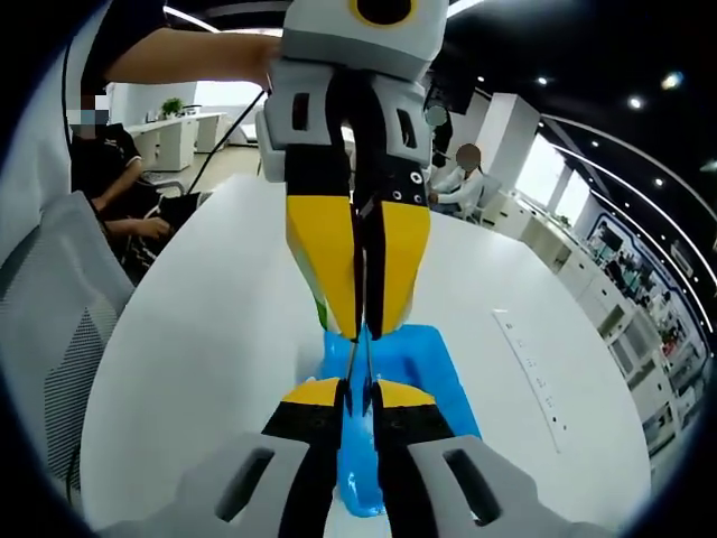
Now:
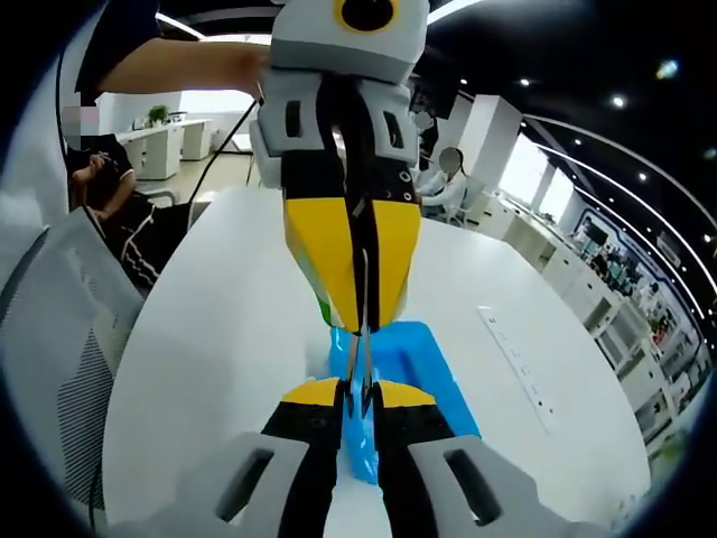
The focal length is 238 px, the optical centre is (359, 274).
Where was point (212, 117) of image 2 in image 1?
[227, 110]
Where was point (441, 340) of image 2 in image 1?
[453, 346]
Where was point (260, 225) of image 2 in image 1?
[264, 216]
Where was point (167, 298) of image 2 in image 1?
[161, 288]
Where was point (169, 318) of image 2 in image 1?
[159, 311]
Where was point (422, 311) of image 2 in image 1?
[433, 313]
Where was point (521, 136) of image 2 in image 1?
[538, 136]
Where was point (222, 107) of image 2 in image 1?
[237, 100]
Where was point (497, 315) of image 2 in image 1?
[514, 320]
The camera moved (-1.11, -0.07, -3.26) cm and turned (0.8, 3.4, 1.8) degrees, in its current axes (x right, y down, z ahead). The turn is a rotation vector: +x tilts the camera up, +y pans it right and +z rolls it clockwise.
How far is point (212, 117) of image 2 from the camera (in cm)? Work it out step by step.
Same point in image 1: (227, 110)
Lens distortion: too large to triangulate
Estimated depth ≈ 292.6 cm
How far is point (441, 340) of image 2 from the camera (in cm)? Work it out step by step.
Same point in image 1: (453, 346)
Lens distortion: too large to triangulate
Estimated depth ≈ 34.5 cm
